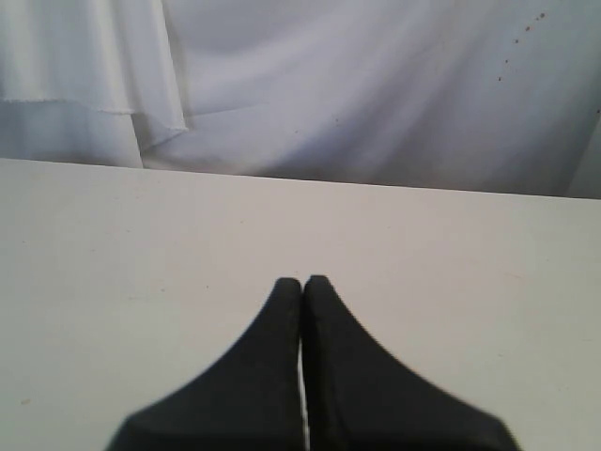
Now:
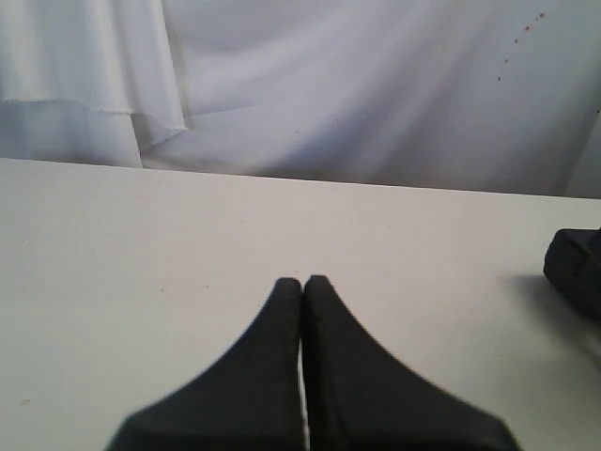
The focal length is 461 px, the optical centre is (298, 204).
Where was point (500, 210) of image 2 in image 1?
[501, 211]
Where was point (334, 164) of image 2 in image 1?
[334, 164]
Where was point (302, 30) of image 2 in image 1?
[302, 30]
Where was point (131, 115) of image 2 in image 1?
[132, 115]
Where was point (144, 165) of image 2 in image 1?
[144, 165]
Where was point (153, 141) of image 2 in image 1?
[154, 141]
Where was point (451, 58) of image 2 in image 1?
[451, 58]
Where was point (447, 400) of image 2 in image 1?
on the gripper
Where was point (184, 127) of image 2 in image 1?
[185, 127]
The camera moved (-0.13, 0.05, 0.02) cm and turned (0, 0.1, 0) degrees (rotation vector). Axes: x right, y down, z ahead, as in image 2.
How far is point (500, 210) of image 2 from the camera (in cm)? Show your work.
Match in image 1: (501, 211)
Lens distortion: small
With the camera's turn undone = (501, 211) rotated by (0, -0.1, 0) degrees = (500, 211)
Disparity in y = 211 - 210 = 1 px, too small to triangulate
Estimated depth: about 62.7 cm
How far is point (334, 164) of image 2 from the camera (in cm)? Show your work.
Match in image 1: (334, 164)
Lens distortion: small
With the camera's turn undone = (334, 164) rotated by (0, -0.1, 0) degrees = (333, 164)
Disparity in x = 333 - 334 = -1 px, too small to triangulate
Estimated depth: about 77.4 cm
